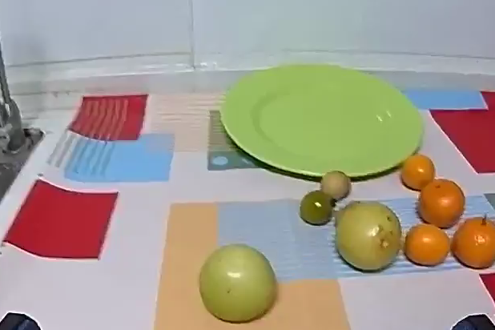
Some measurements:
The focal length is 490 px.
<question>Which side edge of the image, right or left, would the larger yellow-green fruit located at (369, 232) reach if pushed sideways along the longest route out?</question>
<answer>left</answer>
<question>To put the larger yellow-green fruit located at (369, 232) dead centre, is aiming the camera a bit more to the left the correct fix?</question>
<answer>no</answer>
